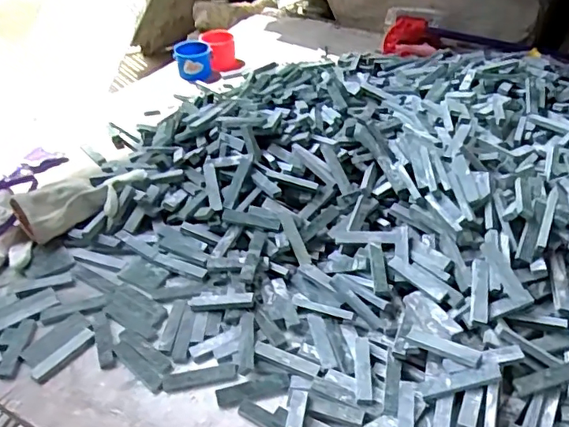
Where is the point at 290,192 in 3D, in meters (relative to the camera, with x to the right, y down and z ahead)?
(0.007, -0.023, 0.626)

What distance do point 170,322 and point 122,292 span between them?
0.212ft

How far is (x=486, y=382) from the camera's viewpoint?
0.434 metres

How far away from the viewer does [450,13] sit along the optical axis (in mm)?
968

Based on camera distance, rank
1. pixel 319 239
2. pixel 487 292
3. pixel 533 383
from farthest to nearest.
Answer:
pixel 319 239 → pixel 487 292 → pixel 533 383

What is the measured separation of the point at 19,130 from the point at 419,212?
1.314m

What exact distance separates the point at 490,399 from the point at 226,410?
8.45 inches

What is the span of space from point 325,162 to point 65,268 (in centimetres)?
29.7

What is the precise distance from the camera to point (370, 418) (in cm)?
46.0

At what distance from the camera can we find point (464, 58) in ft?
2.694

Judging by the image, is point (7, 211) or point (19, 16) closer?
point (7, 211)

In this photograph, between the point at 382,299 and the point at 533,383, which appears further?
the point at 382,299

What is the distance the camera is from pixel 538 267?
19.75 inches

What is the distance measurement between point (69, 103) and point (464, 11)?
1273mm

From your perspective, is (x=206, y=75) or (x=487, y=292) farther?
(x=206, y=75)

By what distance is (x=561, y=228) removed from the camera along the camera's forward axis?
0.516 metres

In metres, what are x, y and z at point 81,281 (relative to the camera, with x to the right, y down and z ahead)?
(-0.205, 0.069, 0.568)

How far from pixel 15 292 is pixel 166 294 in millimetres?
144

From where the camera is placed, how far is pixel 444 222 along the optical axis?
1.758 feet

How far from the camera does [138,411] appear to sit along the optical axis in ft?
1.565

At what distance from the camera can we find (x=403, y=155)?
596 mm

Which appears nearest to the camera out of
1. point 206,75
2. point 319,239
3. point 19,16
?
point 319,239

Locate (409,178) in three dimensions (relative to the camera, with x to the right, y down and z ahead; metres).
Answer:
(0.130, -0.036, 0.573)
